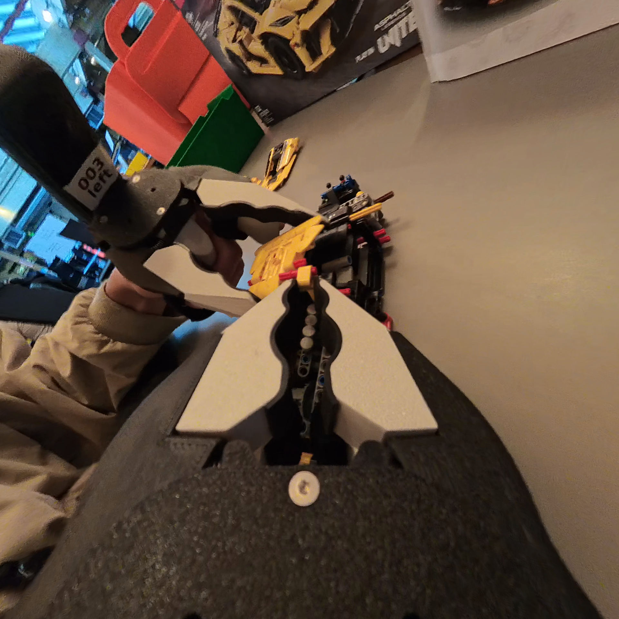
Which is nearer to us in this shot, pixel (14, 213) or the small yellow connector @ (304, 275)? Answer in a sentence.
Of pixel (14, 213) and the small yellow connector @ (304, 275), the camera is closer to the small yellow connector @ (304, 275).

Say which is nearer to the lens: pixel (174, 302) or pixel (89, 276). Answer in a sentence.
Of the two, pixel (174, 302) and pixel (89, 276), the one nearest the camera is pixel (174, 302).

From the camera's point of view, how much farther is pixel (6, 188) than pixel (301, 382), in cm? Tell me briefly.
The extra depth of pixel (6, 188) over pixel (301, 382) is 429.4 centimetres.

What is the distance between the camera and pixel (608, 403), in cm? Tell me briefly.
Measured from the camera, pixel (608, 403) is 10.2 centimetres away.

